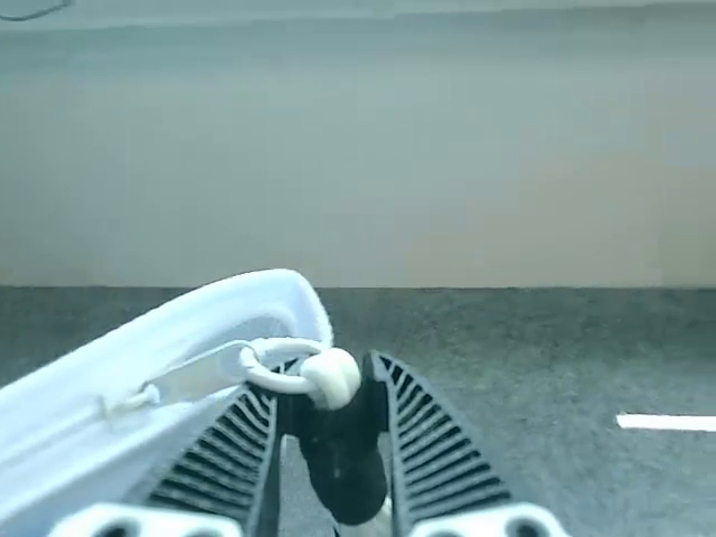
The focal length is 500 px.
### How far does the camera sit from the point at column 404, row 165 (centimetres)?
Roughly 43.3 centimetres.

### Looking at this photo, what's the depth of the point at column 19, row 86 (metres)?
Roughly 0.392 metres.

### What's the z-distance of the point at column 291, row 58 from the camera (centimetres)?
Roughly 37.8 centimetres.

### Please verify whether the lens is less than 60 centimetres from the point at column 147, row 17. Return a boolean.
True

